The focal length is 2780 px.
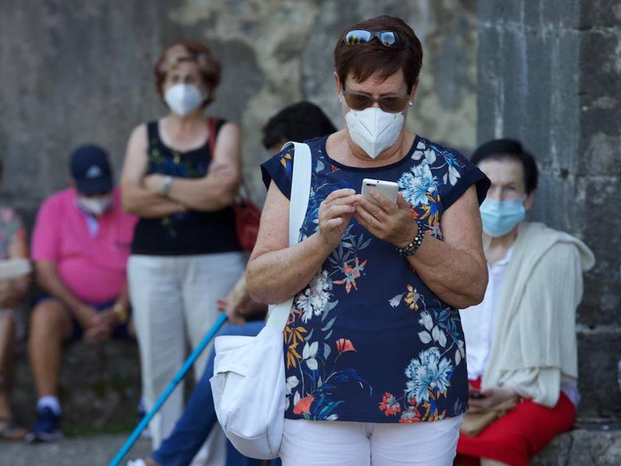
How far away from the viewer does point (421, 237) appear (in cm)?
623

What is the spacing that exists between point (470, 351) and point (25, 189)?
20.4ft

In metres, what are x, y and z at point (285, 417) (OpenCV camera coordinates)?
(-0.06, 0.43, 6.49)

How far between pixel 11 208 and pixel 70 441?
2.00 metres

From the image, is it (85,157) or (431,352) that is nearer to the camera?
(431,352)

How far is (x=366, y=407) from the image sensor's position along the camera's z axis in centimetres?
632

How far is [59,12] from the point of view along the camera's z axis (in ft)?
48.1

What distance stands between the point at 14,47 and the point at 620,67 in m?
5.95

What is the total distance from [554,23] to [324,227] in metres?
3.68

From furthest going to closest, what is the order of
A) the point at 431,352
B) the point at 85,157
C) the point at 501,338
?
the point at 85,157 → the point at 501,338 → the point at 431,352

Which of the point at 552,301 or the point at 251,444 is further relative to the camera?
the point at 552,301

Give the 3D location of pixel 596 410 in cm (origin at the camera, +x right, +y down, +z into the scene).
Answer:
(101, 63, 981)

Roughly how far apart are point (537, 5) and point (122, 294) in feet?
14.2

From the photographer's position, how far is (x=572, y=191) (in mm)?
9594

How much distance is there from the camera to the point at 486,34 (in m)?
10.6

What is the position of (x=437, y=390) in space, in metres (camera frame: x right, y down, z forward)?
(0.29, 0.36, 6.41)

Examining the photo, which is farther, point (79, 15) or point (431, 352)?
point (79, 15)

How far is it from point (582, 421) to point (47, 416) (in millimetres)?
4218

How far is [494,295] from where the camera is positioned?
30.0 feet

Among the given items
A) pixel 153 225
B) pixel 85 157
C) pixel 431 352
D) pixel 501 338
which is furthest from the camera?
pixel 85 157

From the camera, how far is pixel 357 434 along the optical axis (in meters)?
6.49

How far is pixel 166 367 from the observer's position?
11.5 meters

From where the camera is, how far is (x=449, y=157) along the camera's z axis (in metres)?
6.65
